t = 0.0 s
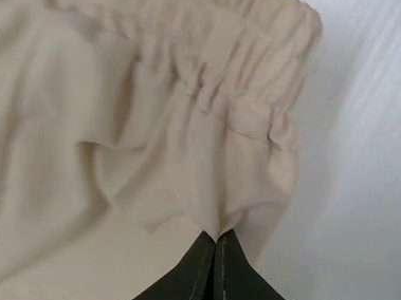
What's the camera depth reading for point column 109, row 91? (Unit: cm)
19.6 centimetres

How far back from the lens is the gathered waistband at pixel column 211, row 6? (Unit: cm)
18.6 centimetres

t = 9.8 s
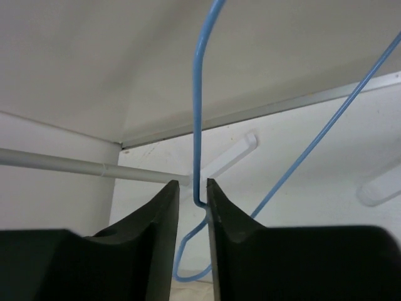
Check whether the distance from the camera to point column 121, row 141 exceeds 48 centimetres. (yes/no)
Yes

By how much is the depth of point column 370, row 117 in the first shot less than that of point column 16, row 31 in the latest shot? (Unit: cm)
17.4 centimetres

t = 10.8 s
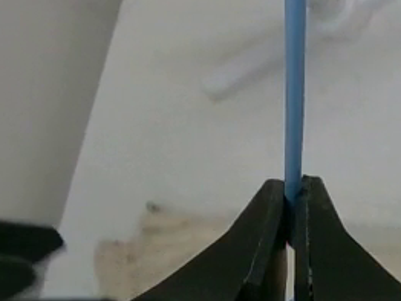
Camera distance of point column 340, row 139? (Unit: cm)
53.4 centimetres

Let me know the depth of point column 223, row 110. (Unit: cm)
66.9 centimetres

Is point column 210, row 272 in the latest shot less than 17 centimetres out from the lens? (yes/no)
Yes

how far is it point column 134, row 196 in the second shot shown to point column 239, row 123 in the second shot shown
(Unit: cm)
43.1 centimetres

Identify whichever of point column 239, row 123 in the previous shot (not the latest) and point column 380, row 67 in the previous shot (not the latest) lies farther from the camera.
Point column 239, row 123 in the previous shot (not the latest)

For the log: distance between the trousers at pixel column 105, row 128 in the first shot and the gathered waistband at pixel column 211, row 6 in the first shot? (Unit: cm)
7.2 centimetres

